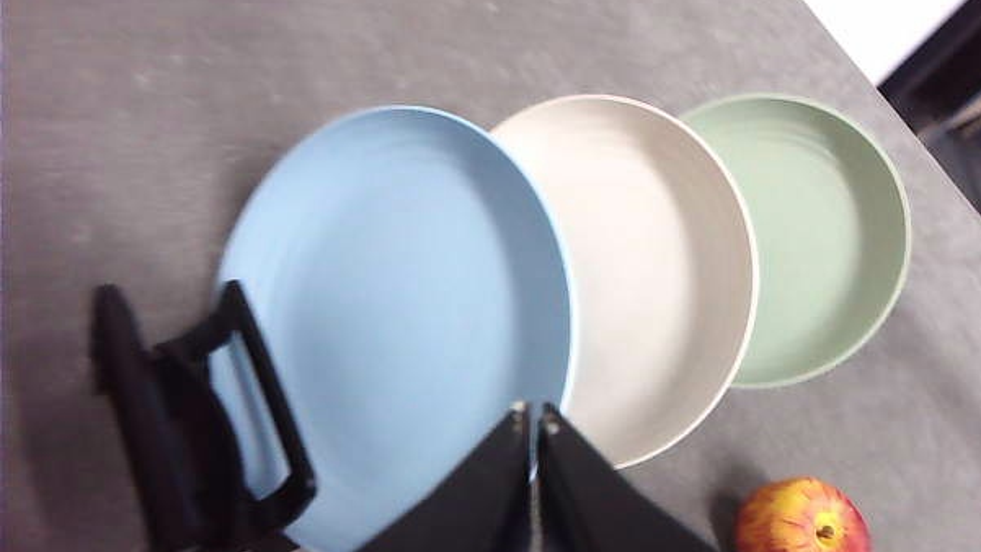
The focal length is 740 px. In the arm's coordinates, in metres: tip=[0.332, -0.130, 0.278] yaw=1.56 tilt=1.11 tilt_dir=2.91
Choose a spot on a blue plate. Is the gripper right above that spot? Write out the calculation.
Blue plate: pixel (400, 314)
Where the gripper would land: below the image
Gap right in the image ≈ 0.007 m
Gap up in the image ≈ 0.148 m
Image right, in the arm's axes = (cos(yaw), sin(yaw)) = (cos(1.56), sin(1.56)) = (0.011, 1.000)
Image up, in the arm's axes = (-sin(yaw), cos(yaw)) = (-1.000, 0.011)
Move = gap right * image right + gap up * image up = 0.007 * (0.011, 1.000) + 0.148 * (-1.000, 0.011) = (-0.148, 0.009) m
New position = tip + move = (0.332, -0.130) + (-0.148, 0.009) = (0.184, -0.121) m
Distance to move = sqrt((-0.148)^2 + 0.009^2) = 0.148 m
Lined up (within 0.02 m)? 0.148 >= 0.02, so no
